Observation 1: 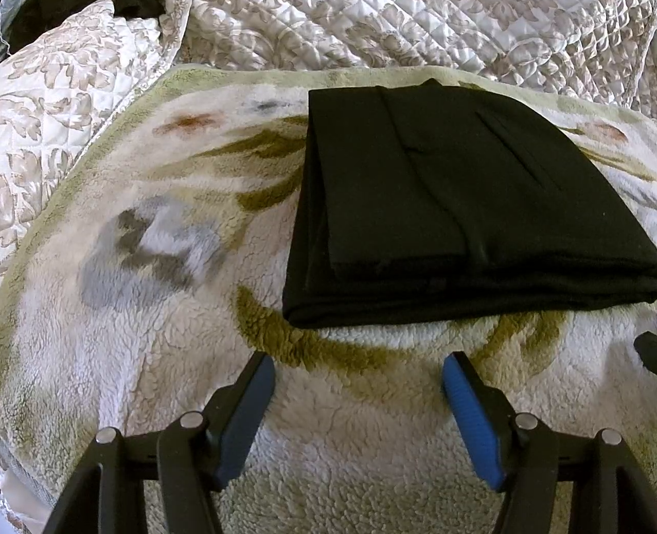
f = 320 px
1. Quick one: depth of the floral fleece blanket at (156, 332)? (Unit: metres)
0.12 metres
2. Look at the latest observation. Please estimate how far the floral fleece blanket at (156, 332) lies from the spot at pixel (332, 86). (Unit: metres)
0.32 metres
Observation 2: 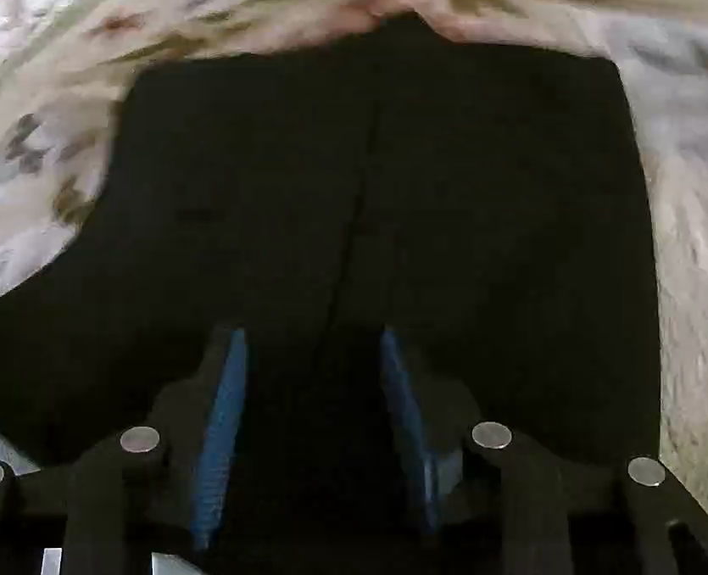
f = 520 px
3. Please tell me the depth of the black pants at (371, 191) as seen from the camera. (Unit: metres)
0.15 metres
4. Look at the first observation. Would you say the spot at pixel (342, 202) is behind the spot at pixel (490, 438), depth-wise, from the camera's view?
Yes
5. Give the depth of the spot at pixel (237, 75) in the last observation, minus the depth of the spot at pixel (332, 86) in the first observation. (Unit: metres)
-0.12 metres
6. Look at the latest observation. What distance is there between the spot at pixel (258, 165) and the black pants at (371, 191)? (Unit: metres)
0.04 metres
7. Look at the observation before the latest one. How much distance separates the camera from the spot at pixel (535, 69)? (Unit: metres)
0.34 metres
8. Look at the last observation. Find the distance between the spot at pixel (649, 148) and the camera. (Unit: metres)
0.17 metres
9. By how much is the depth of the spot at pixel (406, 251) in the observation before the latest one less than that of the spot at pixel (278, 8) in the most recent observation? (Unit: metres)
0.22 metres
